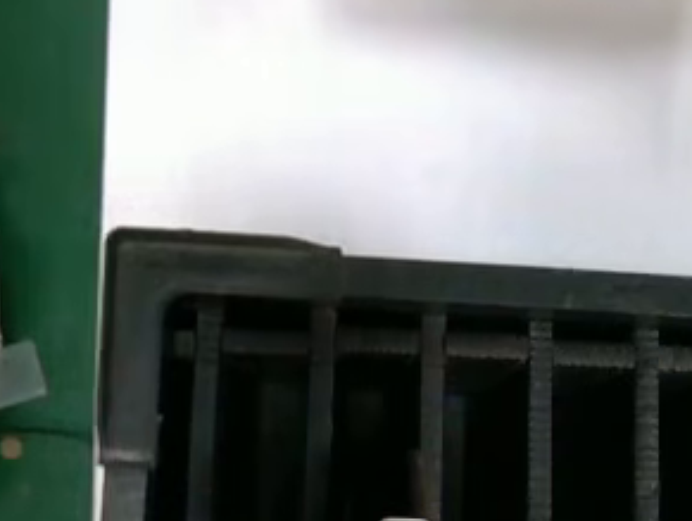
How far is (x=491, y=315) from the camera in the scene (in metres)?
0.312

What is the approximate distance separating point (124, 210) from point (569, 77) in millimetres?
233

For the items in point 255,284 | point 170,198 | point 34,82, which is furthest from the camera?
point 34,82

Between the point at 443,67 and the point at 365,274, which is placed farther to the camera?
the point at 443,67

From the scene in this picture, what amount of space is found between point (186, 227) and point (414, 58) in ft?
0.470

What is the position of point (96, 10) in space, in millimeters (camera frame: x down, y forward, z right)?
(-311, 1204, -313)

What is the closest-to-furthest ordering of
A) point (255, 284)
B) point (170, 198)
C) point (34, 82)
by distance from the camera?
point (255, 284)
point (170, 198)
point (34, 82)

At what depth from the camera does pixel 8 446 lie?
107.7cm

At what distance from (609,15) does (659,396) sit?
0.238 meters

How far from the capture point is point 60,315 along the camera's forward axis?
111.4cm

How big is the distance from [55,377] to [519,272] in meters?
0.895

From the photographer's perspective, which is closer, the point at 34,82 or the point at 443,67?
the point at 443,67

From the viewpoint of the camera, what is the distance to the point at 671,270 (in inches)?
18.49

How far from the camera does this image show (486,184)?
471 millimetres

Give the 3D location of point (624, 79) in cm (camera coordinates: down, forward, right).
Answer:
(-9.2, 49.0, 14.3)

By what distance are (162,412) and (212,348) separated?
26mm

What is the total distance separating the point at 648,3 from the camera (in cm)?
50.0

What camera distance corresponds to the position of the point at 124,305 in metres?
0.296

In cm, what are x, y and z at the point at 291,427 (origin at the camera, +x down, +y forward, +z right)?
(6.0, 32.9, -1.9)

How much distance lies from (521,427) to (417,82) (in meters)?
0.212

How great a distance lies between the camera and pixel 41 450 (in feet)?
3.538

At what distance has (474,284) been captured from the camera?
30.7cm

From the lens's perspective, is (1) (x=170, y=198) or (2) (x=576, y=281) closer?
(2) (x=576, y=281)
